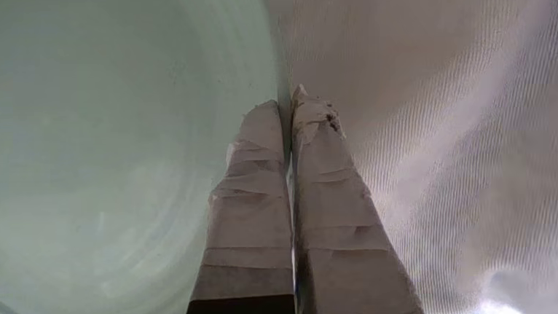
distant one of the plate seen at (34, 114), point (483, 122)	the plate seen at (34, 114)
point (520, 284) depth from viewpoint	148mm
more distant: point (14, 267) or point (395, 39)	point (14, 267)
